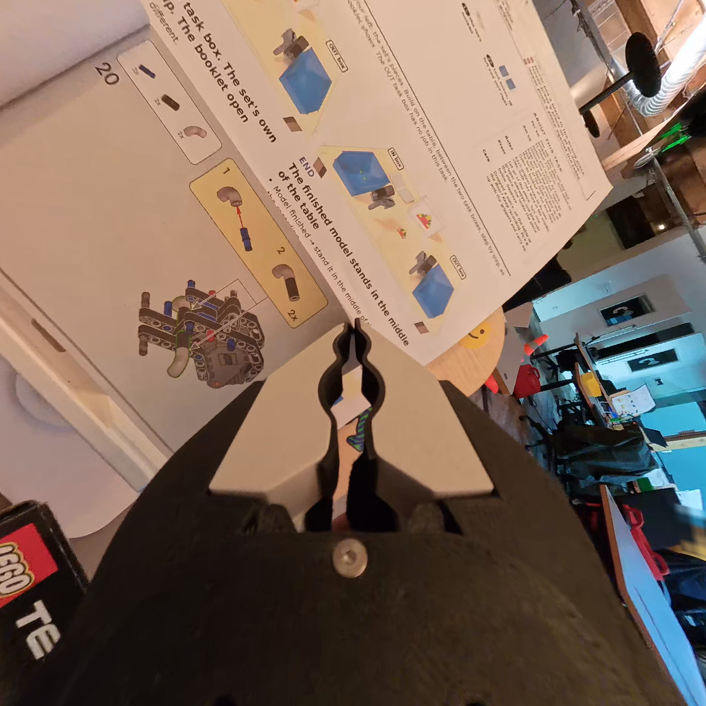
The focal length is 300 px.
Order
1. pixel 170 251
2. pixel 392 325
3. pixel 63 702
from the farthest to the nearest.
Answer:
pixel 392 325 > pixel 170 251 > pixel 63 702

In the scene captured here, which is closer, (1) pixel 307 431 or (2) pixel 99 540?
(1) pixel 307 431

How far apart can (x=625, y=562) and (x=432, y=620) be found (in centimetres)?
226.4

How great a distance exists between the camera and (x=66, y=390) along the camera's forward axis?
0.14m

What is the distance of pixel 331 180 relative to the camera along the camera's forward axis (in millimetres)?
163

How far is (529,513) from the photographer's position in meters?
0.06

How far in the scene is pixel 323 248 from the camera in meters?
0.17

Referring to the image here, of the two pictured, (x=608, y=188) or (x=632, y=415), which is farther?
(x=632, y=415)

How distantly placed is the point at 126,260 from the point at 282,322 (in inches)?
3.10

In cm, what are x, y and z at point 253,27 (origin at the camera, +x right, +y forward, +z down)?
(-5.0, 14.8, -16.3)

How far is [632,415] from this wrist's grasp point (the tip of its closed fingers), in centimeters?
481.1

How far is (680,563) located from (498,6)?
14.664 ft

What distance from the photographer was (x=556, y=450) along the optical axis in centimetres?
308.1

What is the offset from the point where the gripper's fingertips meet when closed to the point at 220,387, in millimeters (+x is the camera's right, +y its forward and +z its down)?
(-72, 7, 33)

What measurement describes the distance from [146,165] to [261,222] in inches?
2.22

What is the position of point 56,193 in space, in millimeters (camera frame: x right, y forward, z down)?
(-134, 134, -72)

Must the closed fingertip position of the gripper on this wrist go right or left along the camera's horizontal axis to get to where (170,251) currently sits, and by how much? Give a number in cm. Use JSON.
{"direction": "left", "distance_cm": 9.1}

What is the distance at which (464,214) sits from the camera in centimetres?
18.7

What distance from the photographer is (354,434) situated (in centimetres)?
18.7

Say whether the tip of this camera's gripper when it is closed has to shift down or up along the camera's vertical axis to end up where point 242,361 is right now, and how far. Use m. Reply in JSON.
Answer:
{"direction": "down", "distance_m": 0.020}

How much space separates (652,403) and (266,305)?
500.9cm

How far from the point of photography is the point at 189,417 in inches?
6.20

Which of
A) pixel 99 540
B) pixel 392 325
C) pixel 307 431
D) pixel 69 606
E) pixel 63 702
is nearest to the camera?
pixel 63 702

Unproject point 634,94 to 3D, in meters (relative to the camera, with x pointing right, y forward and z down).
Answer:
(3.518, 3.702, -3.229)

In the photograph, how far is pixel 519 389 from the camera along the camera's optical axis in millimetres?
3643

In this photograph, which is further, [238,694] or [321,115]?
[321,115]
